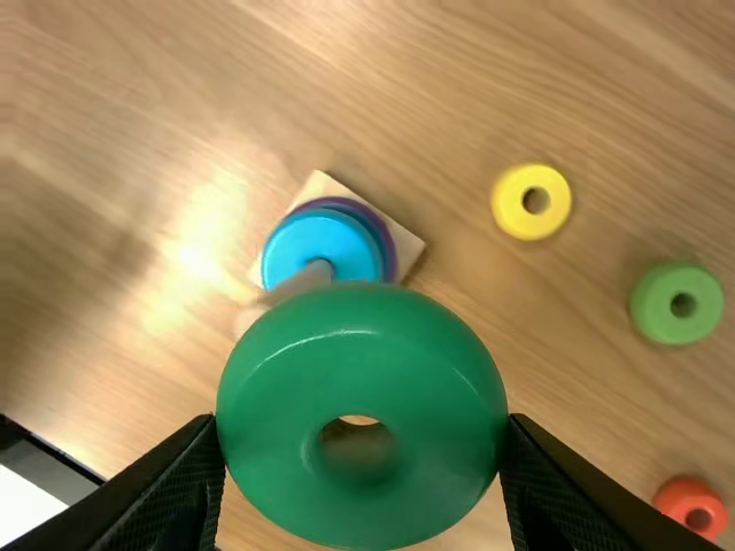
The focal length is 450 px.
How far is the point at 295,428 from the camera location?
0.090 metres

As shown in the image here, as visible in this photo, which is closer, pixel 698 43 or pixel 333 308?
pixel 333 308

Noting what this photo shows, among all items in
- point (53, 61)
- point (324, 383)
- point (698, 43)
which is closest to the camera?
point (324, 383)

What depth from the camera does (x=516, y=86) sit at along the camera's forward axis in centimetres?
28.0

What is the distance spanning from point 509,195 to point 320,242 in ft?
0.409

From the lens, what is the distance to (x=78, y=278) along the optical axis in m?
0.315

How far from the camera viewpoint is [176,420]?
1.068 feet

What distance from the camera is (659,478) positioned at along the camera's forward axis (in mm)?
312

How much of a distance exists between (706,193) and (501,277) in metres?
0.140

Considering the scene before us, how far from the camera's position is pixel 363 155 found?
292 millimetres

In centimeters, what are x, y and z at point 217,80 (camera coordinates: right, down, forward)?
(-9.4, -12.9, 29.1)

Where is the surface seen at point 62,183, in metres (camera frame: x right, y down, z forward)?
(-0.206, -0.066, 0.306)

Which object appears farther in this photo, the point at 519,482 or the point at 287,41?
the point at 287,41

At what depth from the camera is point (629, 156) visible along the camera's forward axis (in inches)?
11.12

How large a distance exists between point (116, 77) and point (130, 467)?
305 mm

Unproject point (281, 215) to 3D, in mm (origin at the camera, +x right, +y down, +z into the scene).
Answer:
(-53, -42, 301)

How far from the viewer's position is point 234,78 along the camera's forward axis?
0.951ft

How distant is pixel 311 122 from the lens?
29.1 cm

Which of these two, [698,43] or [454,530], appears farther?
[454,530]

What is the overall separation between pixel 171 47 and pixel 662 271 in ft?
1.135

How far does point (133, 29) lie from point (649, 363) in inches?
16.16

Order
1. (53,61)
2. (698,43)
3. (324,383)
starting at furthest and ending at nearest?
(53,61)
(698,43)
(324,383)

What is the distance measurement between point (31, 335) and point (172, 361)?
0.351 feet
